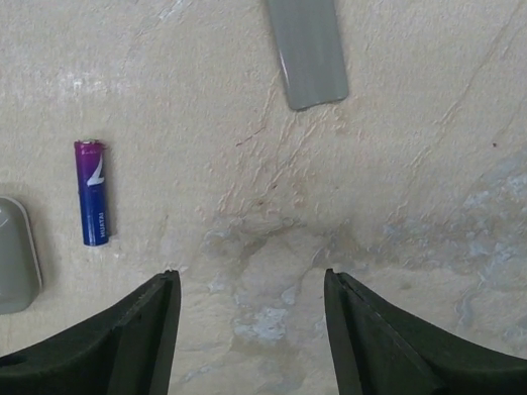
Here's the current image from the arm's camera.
Hey, is the hand aimed at the narrow grey cover strip to within about 0.02 meters? Answer yes or no.
no
What distance along the pointing axis separates the jaws from the narrow grey cover strip? (Unit: meters)
I'd say 0.073 meters.
